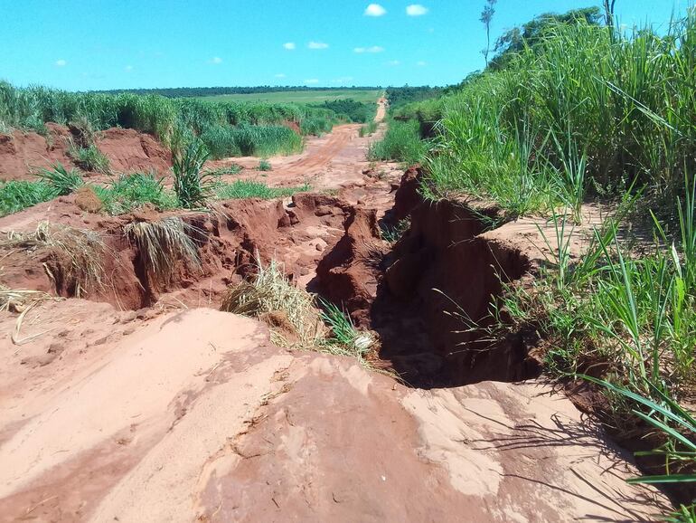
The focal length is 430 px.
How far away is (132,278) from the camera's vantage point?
5.21 metres

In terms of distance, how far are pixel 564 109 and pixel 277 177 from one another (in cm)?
1068

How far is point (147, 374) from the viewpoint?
8.04 ft

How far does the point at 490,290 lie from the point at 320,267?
3200mm

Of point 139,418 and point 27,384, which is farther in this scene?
point 27,384

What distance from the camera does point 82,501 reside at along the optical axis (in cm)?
166

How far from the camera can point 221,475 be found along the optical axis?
167cm

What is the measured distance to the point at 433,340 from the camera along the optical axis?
4496 mm

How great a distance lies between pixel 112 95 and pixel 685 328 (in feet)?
64.9

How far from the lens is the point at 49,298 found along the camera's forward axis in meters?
3.79

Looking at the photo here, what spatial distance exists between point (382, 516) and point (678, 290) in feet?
4.99

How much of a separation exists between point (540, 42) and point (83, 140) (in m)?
14.1

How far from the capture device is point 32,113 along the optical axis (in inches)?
545

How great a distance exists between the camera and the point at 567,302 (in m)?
2.32

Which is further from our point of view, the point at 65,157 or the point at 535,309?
the point at 65,157

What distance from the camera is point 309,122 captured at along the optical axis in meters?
32.2

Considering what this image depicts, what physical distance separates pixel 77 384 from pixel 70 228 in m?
2.89

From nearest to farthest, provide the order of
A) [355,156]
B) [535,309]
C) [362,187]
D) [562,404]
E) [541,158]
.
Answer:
[562,404] → [535,309] → [541,158] → [362,187] → [355,156]

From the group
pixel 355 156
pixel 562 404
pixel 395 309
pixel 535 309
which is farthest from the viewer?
pixel 355 156

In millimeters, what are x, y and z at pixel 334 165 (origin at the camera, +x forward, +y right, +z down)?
(16453, -498, -3656)

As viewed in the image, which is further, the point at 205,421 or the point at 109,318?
the point at 109,318

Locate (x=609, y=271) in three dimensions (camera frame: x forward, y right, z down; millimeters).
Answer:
(2357, 1424, 52)

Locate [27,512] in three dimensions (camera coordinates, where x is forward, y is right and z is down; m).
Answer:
(1.64, -1.21, 0.95)
